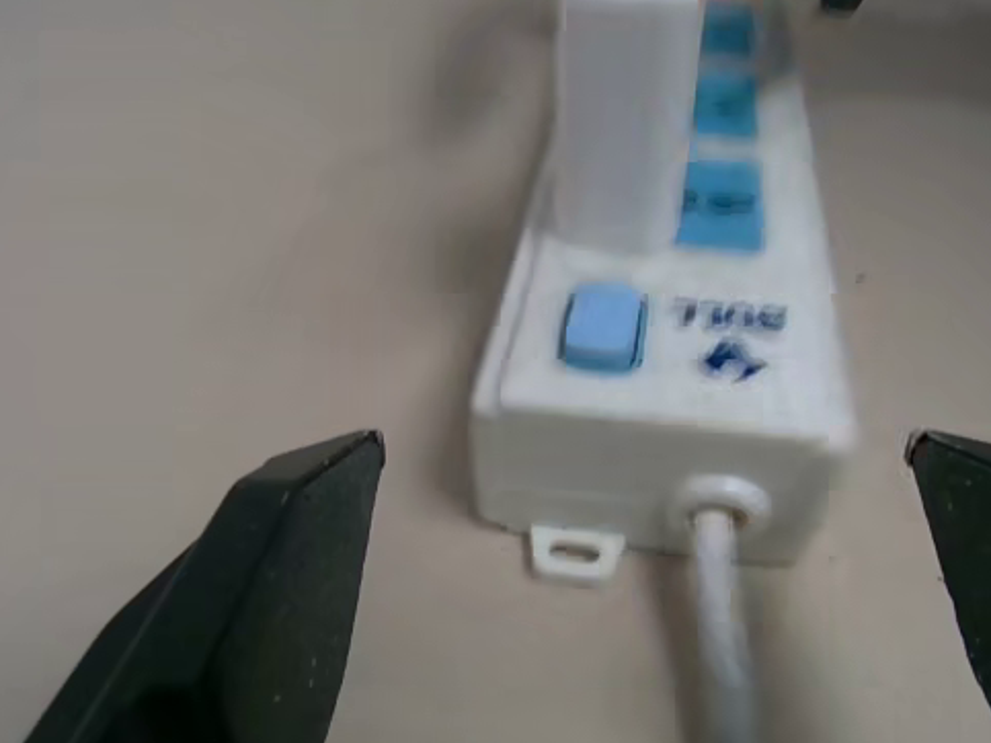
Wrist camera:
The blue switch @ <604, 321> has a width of 1.2 centimetres.
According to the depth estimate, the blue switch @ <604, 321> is 12.6 centimetres from the camera.
